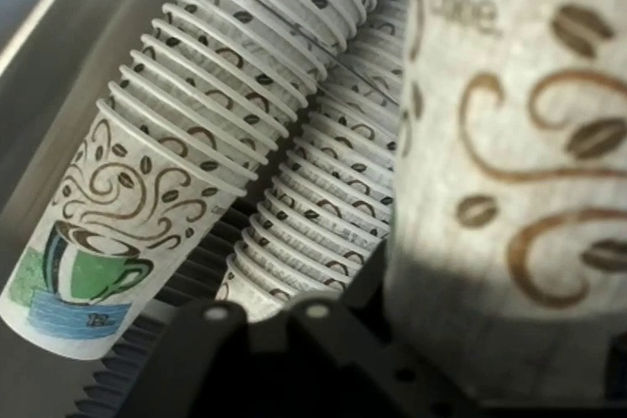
i wonder if the whitish paper cup at (135, 208) is wider than 30 mm
Reply YES or NO.
YES

What would the whitish paper cup at (135, 208) measure tip to tip? Reply in plain English.
Along its longest axis, the whitish paper cup at (135, 208) measures 113 mm.

